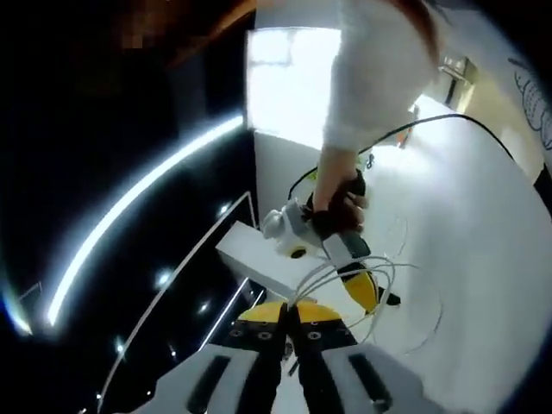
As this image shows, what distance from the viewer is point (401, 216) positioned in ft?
0.982

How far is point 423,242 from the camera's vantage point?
0.599 ft

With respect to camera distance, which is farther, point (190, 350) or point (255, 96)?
point (190, 350)

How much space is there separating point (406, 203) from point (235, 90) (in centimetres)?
272.4

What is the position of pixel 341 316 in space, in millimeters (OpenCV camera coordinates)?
(142, 245, 390)

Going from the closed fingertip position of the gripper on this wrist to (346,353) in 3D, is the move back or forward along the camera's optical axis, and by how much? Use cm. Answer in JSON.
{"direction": "back", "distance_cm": 7.0}

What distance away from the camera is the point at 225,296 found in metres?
3.939

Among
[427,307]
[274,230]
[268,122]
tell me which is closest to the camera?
[427,307]

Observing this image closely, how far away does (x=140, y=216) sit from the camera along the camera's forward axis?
1624 millimetres

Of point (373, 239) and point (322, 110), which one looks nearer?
point (373, 239)

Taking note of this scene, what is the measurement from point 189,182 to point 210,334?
3.903m

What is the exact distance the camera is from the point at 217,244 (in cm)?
294.3

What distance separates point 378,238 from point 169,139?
83.68 inches

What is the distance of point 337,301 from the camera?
1.721 ft

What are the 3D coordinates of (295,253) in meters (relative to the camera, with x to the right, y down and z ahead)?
(0.015, 0.052, 0.265)

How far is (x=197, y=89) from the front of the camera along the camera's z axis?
1.573 metres

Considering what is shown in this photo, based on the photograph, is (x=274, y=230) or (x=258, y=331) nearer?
(x=258, y=331)

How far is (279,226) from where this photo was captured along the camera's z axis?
0.251 metres

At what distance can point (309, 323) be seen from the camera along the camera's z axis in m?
0.082

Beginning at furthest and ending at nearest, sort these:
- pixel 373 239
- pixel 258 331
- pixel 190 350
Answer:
pixel 190 350
pixel 373 239
pixel 258 331

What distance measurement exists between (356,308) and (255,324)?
0.326 m

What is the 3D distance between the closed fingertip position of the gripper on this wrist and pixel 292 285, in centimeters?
266.7

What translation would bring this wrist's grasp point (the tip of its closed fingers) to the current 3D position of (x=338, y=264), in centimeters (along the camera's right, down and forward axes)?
(5.8, -0.2, 5.6)

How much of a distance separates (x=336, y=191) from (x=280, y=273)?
8.659ft

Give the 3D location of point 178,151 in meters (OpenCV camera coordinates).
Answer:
(-1.122, -0.697, 1.577)

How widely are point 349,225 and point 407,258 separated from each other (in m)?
0.104

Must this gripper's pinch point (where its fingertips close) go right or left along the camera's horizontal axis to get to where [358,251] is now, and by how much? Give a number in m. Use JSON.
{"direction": "right", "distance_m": 0.080}
